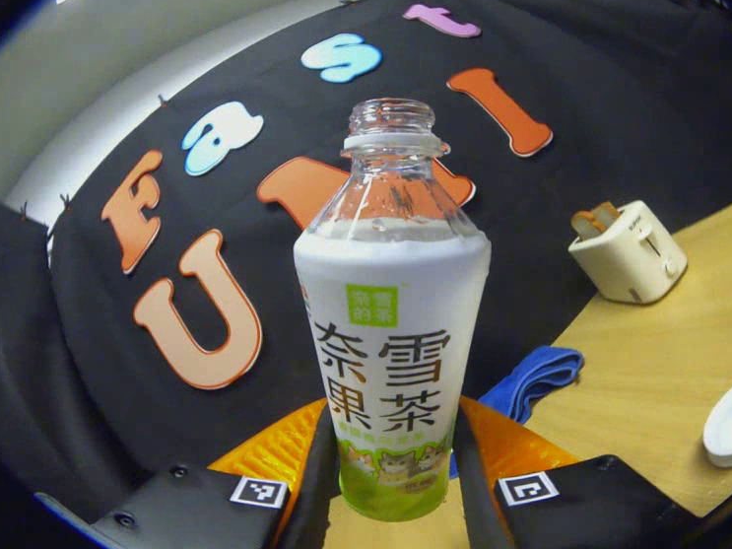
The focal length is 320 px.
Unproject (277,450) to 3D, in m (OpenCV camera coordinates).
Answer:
(-0.033, 0.071, 0.093)

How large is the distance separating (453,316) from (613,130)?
77.1 cm

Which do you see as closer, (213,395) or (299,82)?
(213,395)

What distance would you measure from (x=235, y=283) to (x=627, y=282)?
27.71 inches

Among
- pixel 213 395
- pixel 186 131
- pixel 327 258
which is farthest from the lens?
pixel 186 131

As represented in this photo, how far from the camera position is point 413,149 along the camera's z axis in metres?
0.085

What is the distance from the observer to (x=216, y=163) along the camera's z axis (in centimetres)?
59.7

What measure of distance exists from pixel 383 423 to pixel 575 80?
90.9 cm

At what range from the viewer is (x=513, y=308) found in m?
0.579

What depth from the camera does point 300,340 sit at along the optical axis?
54.1 centimetres

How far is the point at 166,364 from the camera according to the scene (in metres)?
0.529

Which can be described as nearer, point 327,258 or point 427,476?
point 327,258

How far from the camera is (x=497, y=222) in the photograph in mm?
607

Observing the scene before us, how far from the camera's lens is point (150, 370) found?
530mm

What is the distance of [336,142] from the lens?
617mm

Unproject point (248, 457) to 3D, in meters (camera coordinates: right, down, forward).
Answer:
(-0.041, 0.071, 0.085)

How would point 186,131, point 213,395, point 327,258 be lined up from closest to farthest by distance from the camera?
point 327,258 < point 213,395 < point 186,131

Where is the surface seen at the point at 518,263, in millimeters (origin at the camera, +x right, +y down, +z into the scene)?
(315, -24, 597)

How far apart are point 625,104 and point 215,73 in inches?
44.39

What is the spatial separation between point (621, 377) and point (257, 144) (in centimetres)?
80.8

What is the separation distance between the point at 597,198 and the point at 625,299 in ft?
0.857

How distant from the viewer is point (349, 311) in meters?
0.079

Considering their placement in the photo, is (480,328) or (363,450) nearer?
(363,450)
